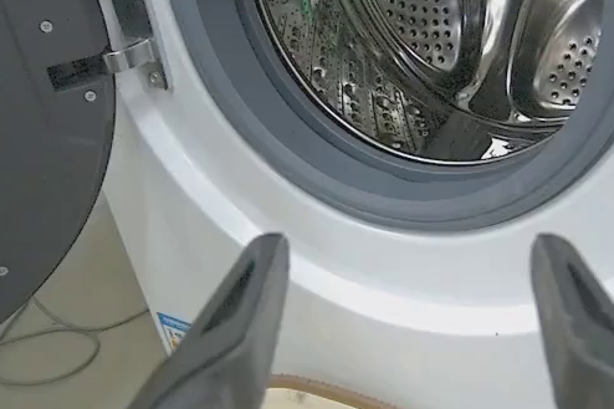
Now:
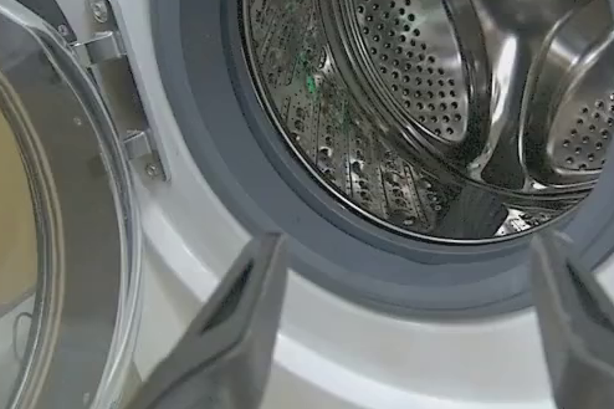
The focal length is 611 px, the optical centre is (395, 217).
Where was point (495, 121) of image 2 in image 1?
[486, 52]
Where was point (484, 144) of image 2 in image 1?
[473, 75]
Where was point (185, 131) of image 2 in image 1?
[188, 41]
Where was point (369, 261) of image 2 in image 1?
[360, 175]
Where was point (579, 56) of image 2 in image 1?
out of view
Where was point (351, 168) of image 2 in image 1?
[343, 90]
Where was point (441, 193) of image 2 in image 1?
[429, 120]
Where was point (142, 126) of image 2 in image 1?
[146, 34]
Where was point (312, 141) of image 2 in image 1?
[307, 60]
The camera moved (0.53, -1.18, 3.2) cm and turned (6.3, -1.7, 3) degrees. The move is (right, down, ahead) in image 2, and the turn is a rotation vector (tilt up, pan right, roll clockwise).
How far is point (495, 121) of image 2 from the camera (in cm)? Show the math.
In image 1: (486, 52)
Lens distortion: small
With the camera's turn undone = (486, 52) rotated by (-6.3, 1.7, -3) degrees = (495, 117)
Disparity in y = 117 - 121 = -4 px, too small to triangulate
Depth by eye ≈ 72.8 cm
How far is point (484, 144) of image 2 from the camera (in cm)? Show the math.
In image 1: (473, 75)
Lens distortion: small
With the camera's turn undone = (473, 75) rotated by (-6.3, 1.7, -3) degrees = (484, 140)
Disparity in y = 140 - 144 = -4 px, too small to triangulate
Depth by eye ≈ 75.0 cm
